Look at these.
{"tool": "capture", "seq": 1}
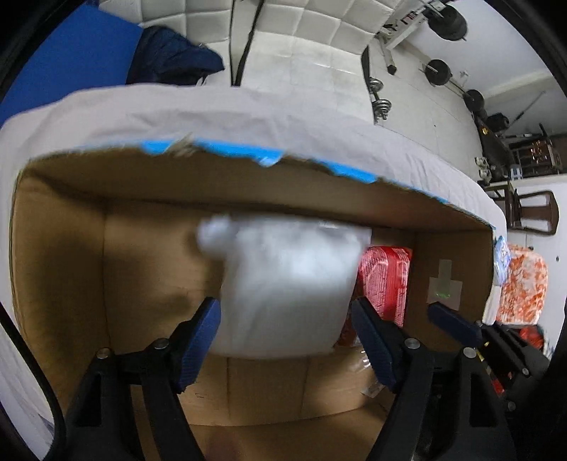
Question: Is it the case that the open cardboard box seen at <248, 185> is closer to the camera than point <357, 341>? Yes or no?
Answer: yes

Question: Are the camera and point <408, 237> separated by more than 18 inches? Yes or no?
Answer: no

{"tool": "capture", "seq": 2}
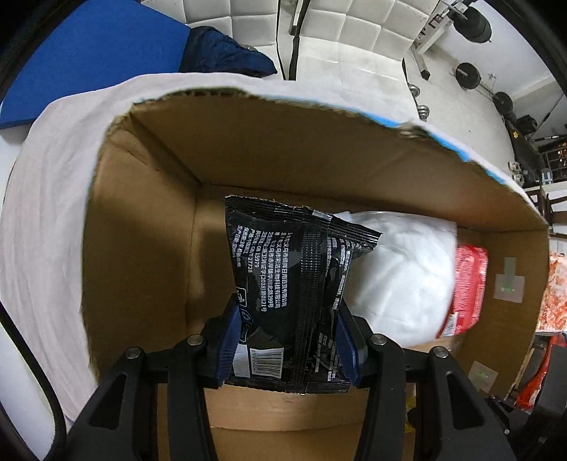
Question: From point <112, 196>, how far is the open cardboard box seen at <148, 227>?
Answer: 1.3 inches

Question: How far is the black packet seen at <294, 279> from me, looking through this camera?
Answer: 3.8 inches

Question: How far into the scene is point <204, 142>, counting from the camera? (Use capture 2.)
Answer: 3.4 inches

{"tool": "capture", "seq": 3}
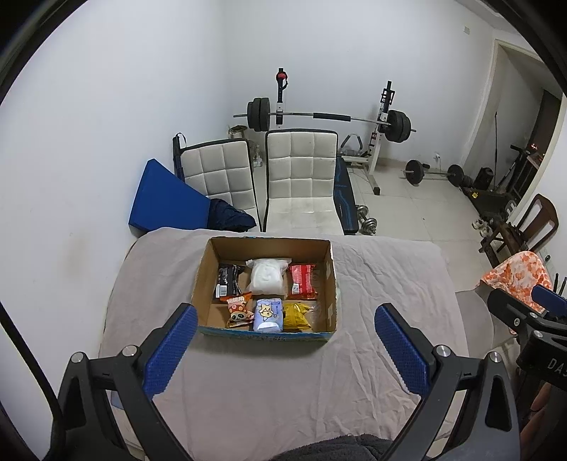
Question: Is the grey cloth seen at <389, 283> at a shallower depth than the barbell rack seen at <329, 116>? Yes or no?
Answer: yes

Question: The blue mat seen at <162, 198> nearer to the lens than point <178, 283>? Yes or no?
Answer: no

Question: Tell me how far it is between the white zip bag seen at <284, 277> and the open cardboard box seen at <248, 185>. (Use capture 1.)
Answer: 2.3 inches

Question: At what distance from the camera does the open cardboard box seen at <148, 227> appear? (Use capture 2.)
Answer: 3.7 inches

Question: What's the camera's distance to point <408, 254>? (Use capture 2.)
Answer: 4.8 inches

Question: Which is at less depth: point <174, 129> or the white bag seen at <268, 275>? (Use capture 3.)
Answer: the white bag seen at <268, 275>

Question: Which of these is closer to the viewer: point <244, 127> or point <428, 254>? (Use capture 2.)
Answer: point <244, 127>

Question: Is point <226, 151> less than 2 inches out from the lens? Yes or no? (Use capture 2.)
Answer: no

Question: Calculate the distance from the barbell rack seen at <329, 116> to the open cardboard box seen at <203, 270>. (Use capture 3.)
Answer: 69.2 inches

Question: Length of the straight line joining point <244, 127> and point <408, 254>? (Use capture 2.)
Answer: 4.6 inches

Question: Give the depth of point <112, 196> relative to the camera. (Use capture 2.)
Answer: 2.4 inches

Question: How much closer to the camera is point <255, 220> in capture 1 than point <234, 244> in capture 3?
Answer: 18.3 inches

